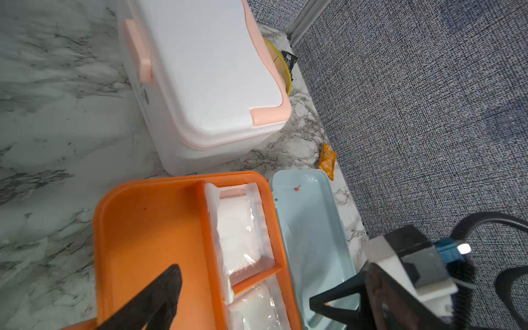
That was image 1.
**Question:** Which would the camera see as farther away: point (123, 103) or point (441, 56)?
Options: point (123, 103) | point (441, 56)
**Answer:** point (441, 56)

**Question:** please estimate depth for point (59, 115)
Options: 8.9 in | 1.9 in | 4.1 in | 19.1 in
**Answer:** 8.9 in

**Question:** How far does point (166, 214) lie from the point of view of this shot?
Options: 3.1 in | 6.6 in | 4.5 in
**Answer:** 6.6 in

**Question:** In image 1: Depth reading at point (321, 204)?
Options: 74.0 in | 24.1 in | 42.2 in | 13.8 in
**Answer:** 13.8 in

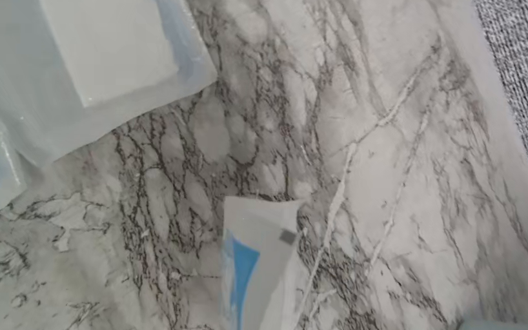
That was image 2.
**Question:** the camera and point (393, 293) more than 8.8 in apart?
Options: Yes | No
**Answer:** Yes

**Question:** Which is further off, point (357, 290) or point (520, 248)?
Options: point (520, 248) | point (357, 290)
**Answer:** point (520, 248)

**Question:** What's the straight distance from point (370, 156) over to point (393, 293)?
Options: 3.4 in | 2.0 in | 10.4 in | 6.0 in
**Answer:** 3.4 in

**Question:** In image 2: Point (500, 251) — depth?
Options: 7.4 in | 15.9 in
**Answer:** 15.9 in

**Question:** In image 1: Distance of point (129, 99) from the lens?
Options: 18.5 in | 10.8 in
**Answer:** 10.8 in

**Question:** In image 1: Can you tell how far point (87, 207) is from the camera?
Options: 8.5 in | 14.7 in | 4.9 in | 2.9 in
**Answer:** 8.5 in

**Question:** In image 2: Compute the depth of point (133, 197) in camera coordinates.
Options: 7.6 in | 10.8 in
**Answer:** 7.6 in

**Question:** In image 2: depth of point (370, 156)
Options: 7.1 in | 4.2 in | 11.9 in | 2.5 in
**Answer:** 11.9 in

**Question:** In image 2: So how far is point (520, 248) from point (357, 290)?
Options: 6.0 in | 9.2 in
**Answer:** 9.2 in

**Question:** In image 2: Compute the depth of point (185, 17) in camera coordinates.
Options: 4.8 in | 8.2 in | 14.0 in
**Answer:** 8.2 in

